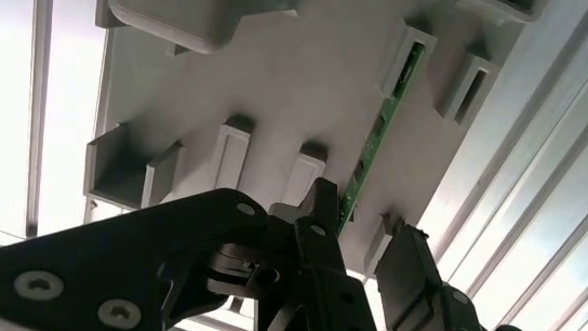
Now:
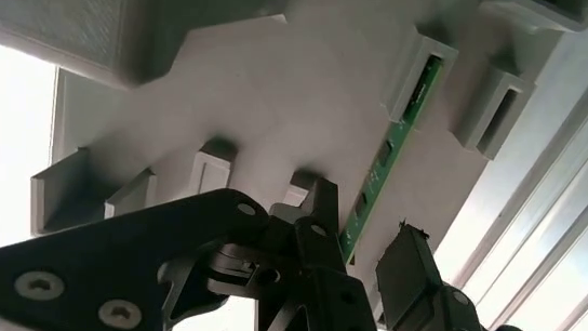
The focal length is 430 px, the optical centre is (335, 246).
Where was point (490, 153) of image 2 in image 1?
[465, 123]
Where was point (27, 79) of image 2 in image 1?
[78, 64]
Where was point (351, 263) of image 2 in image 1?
[351, 220]
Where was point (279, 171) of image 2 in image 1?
[289, 143]
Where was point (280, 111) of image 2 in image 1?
[291, 91]
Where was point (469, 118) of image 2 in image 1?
[448, 96]
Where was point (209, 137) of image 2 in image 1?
[231, 114]
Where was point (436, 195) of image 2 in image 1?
[422, 163]
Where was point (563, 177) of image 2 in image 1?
[530, 149]
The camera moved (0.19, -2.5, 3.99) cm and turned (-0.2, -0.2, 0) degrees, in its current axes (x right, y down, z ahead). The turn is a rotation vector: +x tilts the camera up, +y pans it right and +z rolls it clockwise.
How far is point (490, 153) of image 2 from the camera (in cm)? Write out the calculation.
Match in image 1: (465, 123)
Lens distortion: small
Without the rotation = (465, 123) rotated by (0.2, 0.2, 0) degrees = (467, 121)
Disparity in y = 121 - 153 = -32 px
Pixels from centre = 121 - 246 = -125 px
Depth = (focal length * move down - pixels from centre * move ahead) / disparity = (430 * (-2.5) - (-125) * 3.99) / (-32) = (-1075 - (-498.75)) / (-32) = -576.25 / (-32) = 18.0 cm
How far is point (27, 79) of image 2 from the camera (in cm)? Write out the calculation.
Match in image 1: (78, 64)
Lens distortion: small
Without the rotation = (78, 64) rotated by (0.2, 0.2, 0) degrees = (80, 63)
Disparity in x = 80 - 27 = 53 px
Pixels from centre = 80 - 335 = -255 px
Depth = (focal length * move right - pixels from centre * move ahead) / disparity = (430 * 0.19 - (-255) * 3.99) / 53 = (81.7 - (-1017.45)) / 53 = 1099.15 / 53 = 20.7 cm
